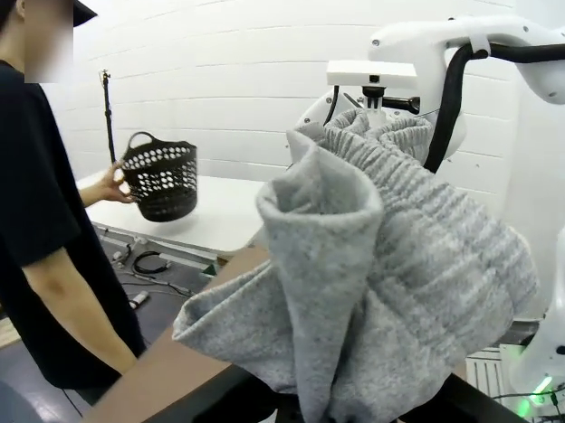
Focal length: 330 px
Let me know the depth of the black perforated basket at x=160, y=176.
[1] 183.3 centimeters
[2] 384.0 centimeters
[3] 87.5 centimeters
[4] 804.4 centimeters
[3]
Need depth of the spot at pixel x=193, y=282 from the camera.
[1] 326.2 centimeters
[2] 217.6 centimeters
[2]
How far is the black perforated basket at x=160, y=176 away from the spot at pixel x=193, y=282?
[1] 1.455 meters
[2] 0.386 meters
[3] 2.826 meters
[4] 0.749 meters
[1]
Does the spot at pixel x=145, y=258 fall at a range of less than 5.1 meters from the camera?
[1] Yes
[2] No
[1]
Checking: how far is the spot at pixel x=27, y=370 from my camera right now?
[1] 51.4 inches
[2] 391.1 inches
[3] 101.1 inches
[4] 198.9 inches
[1]
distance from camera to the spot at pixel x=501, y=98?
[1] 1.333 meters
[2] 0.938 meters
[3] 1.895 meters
[1]
